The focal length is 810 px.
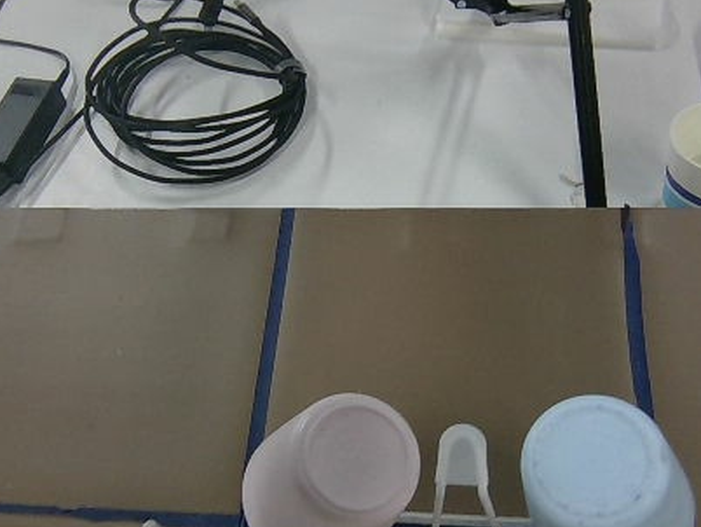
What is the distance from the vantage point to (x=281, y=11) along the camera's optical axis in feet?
2.82

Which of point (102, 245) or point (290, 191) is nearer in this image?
point (102, 245)

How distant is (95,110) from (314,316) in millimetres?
381

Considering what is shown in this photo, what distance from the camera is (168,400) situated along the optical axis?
52.9 cm

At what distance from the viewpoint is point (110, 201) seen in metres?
0.73

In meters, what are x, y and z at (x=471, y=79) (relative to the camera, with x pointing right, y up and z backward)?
(0.113, 0.172, -0.771)

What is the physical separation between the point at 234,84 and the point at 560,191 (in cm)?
33.1

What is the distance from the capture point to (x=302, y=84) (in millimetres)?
769

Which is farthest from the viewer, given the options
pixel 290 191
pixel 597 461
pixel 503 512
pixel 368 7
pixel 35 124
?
pixel 368 7

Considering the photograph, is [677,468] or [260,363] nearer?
[677,468]

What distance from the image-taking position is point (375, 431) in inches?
13.26

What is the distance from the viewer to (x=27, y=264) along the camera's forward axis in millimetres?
607

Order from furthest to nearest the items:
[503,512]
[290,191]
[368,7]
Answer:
[368,7] > [290,191] > [503,512]

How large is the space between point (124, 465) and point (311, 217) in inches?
8.55

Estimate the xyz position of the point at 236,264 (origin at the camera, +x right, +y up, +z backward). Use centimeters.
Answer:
(-8.2, -0.1, -58.4)

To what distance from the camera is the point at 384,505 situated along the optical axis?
32.8 cm

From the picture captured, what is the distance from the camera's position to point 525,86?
756mm

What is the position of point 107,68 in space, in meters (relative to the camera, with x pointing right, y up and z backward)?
(-0.237, 0.189, -0.810)

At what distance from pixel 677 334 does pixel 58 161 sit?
564 mm

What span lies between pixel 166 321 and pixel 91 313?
0.06m

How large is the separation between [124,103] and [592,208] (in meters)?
0.46

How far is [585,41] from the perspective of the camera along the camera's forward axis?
1.873ft

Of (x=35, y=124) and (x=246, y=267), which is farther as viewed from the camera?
(x=35, y=124)
